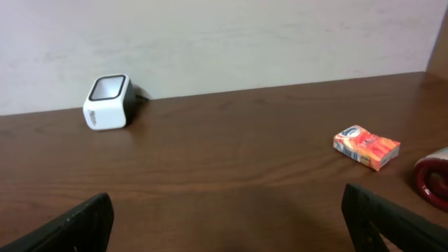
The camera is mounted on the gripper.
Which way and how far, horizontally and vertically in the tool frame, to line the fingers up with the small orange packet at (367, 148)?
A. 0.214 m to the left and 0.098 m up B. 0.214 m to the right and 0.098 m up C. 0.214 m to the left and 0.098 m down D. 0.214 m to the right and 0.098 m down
D

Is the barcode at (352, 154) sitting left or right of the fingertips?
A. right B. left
A

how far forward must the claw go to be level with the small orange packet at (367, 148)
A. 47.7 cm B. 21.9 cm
B

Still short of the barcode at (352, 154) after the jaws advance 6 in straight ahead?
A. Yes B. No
A

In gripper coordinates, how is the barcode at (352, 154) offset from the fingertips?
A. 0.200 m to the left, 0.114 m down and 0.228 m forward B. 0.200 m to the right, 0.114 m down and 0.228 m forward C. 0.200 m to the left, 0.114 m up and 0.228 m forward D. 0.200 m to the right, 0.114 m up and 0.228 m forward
B

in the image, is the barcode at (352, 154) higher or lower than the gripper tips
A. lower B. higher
B

